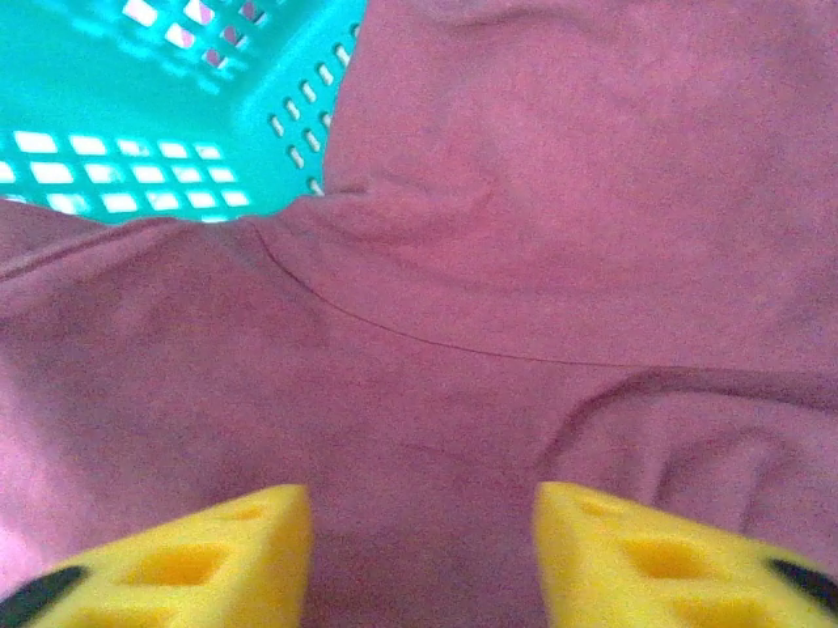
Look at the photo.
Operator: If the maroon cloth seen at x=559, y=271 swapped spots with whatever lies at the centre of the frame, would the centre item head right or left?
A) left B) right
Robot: B
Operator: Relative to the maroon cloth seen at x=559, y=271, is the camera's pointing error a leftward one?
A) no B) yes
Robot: B
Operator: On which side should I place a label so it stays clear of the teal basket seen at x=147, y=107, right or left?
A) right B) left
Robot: A
